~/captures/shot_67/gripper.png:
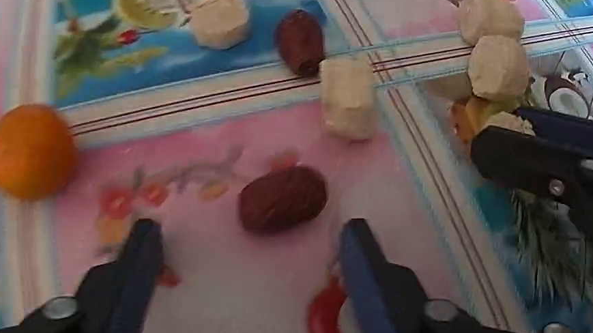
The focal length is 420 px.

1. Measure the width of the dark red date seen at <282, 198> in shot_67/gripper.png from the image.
1.7 cm.
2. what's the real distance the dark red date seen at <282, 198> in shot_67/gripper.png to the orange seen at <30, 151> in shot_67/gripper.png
7.5 cm.
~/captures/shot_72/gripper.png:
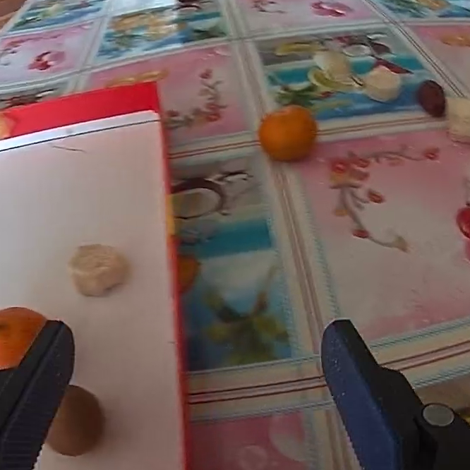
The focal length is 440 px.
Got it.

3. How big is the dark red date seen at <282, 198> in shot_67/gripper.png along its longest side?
2.7 cm.
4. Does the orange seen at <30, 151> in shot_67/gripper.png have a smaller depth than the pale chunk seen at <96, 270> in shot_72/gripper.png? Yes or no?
Yes.
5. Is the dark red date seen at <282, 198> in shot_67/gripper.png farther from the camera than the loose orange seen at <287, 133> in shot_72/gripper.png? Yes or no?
No.
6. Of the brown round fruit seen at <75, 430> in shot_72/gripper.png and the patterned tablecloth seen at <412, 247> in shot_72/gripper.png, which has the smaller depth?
The brown round fruit.
